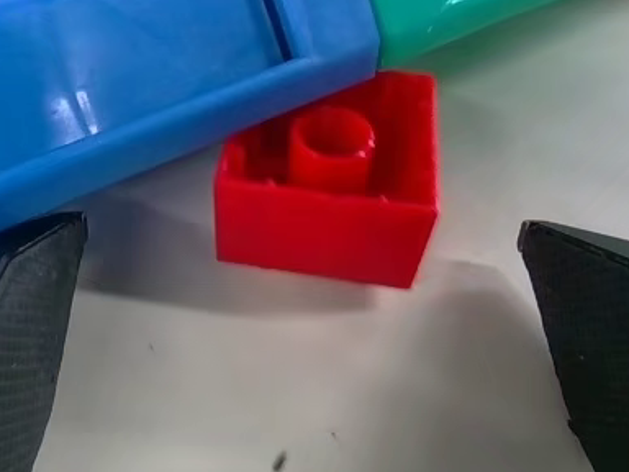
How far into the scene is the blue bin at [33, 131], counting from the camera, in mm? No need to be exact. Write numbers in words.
seventy-two millimetres
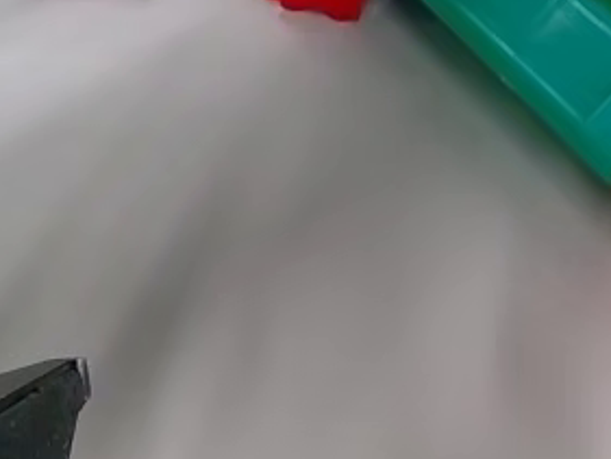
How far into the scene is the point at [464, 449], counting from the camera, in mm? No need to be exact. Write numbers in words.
one hundred seventy-one millimetres
